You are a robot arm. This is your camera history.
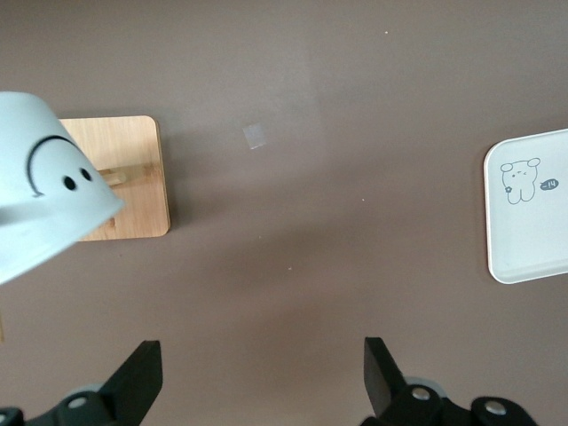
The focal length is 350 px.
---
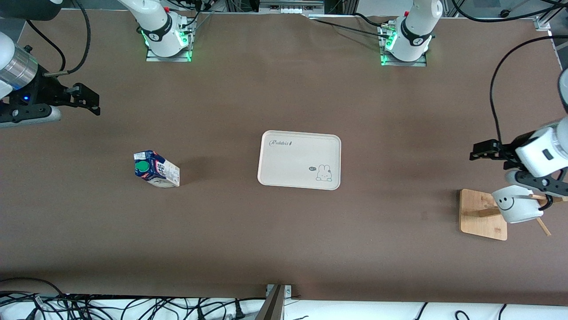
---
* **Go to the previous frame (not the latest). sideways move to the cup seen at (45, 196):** 14cm left.
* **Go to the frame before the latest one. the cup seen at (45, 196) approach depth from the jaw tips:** 5cm.
